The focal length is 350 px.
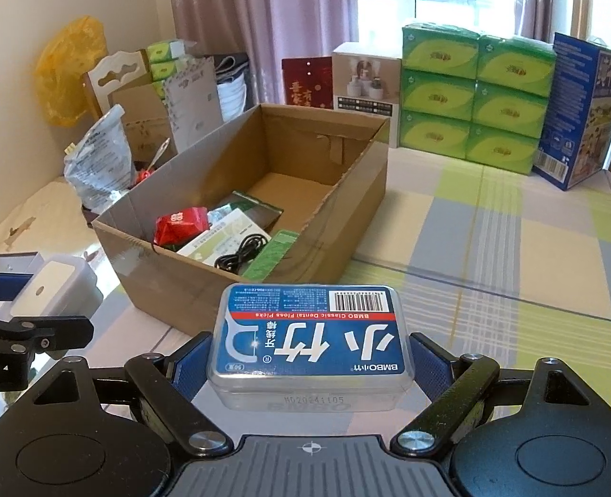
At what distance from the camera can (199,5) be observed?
151.8cm

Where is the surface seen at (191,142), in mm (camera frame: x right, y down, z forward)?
(-429, -399, 1254)

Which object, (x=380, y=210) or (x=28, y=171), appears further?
(x=28, y=171)

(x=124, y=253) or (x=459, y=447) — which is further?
(x=124, y=253)

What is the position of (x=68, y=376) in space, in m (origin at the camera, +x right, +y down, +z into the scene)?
(-0.061, 0.032, 0.072)

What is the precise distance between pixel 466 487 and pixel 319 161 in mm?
530

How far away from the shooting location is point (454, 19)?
1288mm

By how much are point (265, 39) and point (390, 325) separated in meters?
1.69

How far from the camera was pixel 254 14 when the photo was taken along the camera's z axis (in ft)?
4.52

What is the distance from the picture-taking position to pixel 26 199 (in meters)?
1.24

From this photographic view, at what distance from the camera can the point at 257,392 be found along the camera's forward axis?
11.6cm

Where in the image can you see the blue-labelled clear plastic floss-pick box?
(310, 342)

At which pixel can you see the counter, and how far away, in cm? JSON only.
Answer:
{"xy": [526, 228], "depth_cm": 45.6}

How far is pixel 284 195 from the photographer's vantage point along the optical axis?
0.55 meters

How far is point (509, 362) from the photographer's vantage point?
0.31m

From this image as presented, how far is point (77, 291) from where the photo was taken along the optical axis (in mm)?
172

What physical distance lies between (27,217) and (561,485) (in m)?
1.62

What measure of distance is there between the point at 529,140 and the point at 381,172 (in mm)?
310

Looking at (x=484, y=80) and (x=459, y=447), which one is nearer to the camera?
(x=459, y=447)
